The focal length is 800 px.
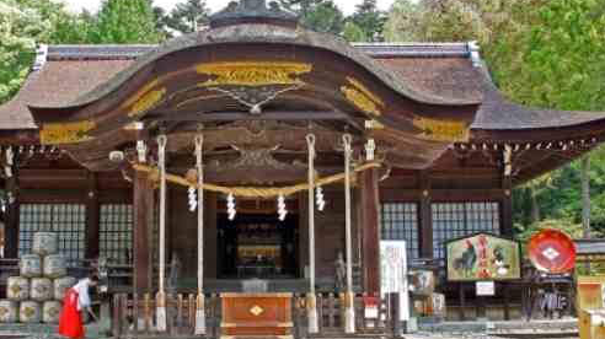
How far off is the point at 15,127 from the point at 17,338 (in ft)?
13.9

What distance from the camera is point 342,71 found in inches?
429

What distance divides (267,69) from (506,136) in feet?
19.7

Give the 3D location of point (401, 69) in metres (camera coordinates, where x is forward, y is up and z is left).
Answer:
(18.91, 2.35, -2.31)

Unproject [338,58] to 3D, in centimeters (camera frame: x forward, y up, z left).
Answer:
(1081, 150, -49)

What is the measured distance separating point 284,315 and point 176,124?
3547 mm

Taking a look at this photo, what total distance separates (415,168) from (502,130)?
176cm

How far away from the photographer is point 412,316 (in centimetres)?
1364

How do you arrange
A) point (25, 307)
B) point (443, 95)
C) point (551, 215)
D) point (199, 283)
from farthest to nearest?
point (551, 215) > point (443, 95) > point (25, 307) > point (199, 283)

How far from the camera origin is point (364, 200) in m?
11.8

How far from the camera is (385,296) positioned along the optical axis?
10958mm

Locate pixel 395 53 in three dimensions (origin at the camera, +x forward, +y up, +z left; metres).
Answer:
(19.46, 2.80, -2.23)

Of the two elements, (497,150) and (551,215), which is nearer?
(497,150)

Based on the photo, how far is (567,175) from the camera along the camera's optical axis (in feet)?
104

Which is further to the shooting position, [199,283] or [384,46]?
[384,46]

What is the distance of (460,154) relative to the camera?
15805 mm

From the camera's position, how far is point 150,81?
1077 centimetres

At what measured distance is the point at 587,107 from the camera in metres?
21.5

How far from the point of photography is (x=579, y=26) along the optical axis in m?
23.3

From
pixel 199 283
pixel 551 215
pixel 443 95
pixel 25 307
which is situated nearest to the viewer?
pixel 199 283

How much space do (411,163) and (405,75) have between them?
5.54 meters

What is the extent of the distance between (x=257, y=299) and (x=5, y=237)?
25.8 feet

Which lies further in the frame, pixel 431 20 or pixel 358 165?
pixel 431 20
